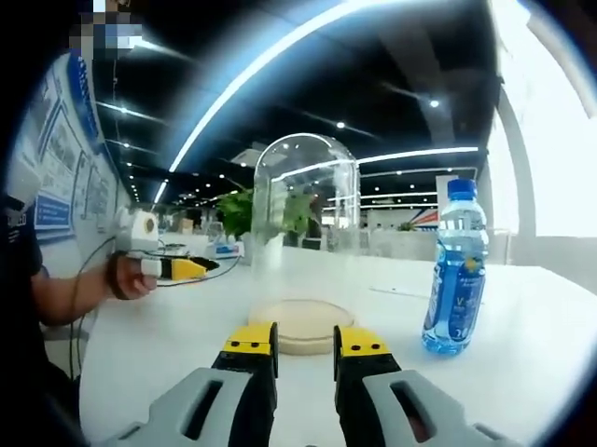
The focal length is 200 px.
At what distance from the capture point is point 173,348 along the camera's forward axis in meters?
0.162

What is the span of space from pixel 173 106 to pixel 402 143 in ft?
13.675

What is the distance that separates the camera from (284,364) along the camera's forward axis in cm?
17.5

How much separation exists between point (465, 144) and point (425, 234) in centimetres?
352.1

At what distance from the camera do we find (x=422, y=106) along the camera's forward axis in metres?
2.201

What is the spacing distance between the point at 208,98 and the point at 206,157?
2116 millimetres

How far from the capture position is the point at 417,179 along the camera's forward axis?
14.581ft

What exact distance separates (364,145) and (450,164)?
88.95 inches

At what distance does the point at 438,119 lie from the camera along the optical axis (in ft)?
7.756

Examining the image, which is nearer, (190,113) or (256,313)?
(256,313)

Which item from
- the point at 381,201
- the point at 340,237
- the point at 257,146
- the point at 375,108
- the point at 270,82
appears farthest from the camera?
the point at 381,201

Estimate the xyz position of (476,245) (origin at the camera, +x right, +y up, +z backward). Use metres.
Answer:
(0.175, -0.017, -0.148)

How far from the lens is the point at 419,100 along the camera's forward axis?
2093 mm

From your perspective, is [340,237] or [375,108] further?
[375,108]

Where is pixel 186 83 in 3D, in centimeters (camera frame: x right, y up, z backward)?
(-166.6, 201.8, -178.6)

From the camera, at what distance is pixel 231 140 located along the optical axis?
3.490 meters

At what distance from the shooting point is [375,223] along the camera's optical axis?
16.252 feet

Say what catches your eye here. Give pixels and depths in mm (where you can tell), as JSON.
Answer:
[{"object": "clear glass dome cover", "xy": [304, 219]}, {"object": "blue Mizone bottle", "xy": [456, 272], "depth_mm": 160}, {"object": "green plant", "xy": [238, 209], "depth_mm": 611}, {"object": "white table", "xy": [522, 363]}]
